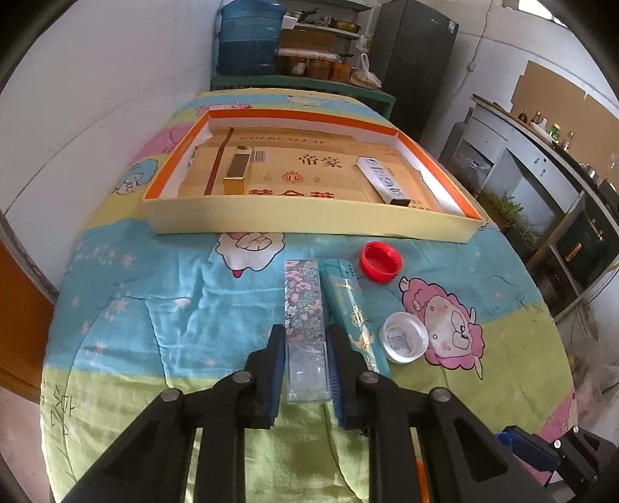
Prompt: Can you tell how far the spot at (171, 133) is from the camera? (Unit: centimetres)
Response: The depth is 28 centimetres.

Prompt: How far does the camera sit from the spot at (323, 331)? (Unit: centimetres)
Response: It's about 12 centimetres away.

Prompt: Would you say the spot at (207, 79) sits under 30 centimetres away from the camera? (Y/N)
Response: N

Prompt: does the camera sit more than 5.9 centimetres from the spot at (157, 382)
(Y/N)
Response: Y

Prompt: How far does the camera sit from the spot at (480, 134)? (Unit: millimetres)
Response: About 930 millimetres from the camera.

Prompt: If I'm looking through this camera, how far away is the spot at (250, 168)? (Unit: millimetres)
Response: 208 millimetres or so.

